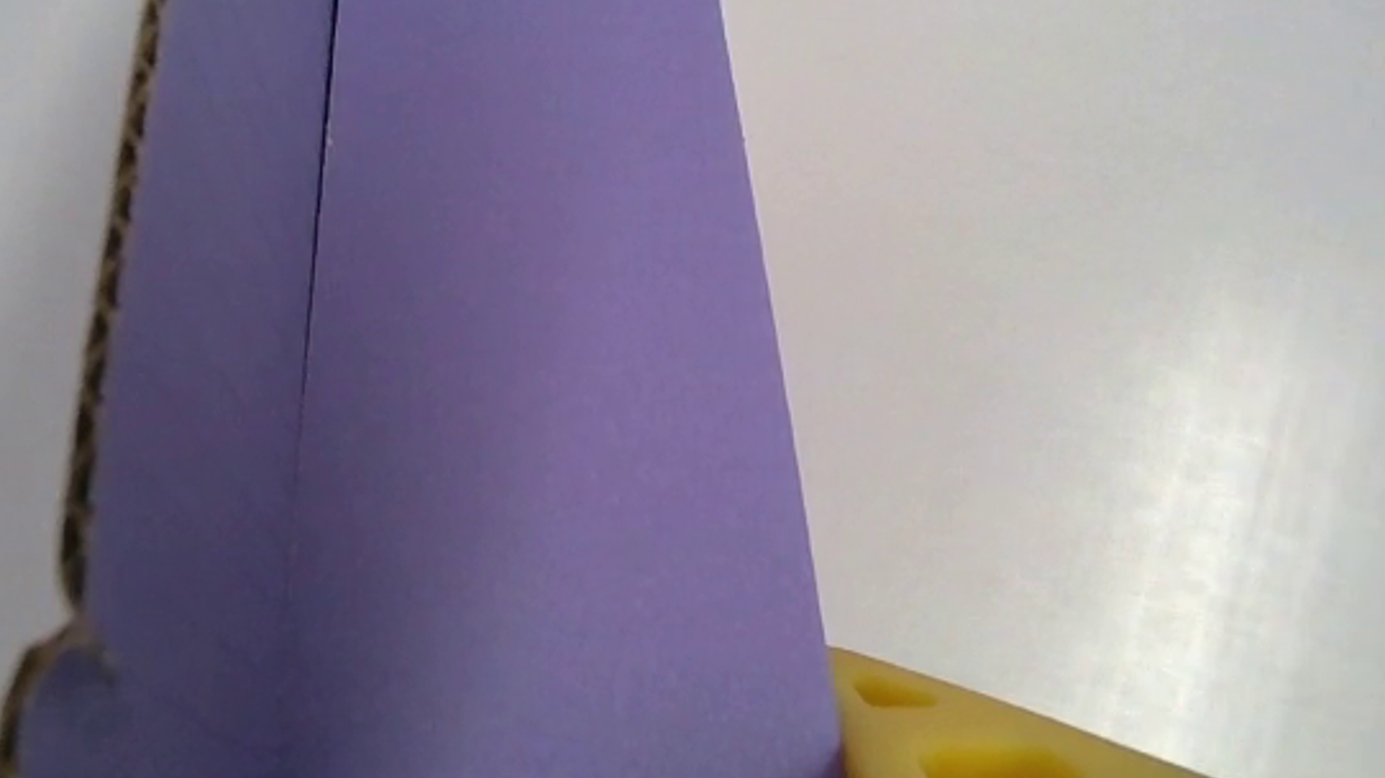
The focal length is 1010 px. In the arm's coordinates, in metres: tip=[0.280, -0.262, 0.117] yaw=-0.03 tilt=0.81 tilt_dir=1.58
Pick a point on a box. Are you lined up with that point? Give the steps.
Box: at (518, 349)
Spot straight below the gripper: (581, 694)
Offset right in the image ≈ -0.005 m
Offset up in the image ≈ 0.026 m
Image right, in the arm's axes = (cos(yaw), sin(yaw)) = (cos(-0.03), sin(-0.03)) = (1.000, -0.030)
Image up, in the arm's axes = (-sin(yaw), cos(yaw)) = (0.030, 1.000)
Move = offset right × image right + offset up × image up = -0.005 × (1.000, -0.030) + 0.026 × (0.030, 1.000) = (-0.004, 0.026) m
New position = tip + move = (0.280, -0.262) + (-0.004, 0.026) = (0.276, -0.236) m
Length of the move = √((-0.004)² + 0.026²) = 0.026 m
Lined up (within 0.02 m)? 0.026 ≥ 0.02, so no
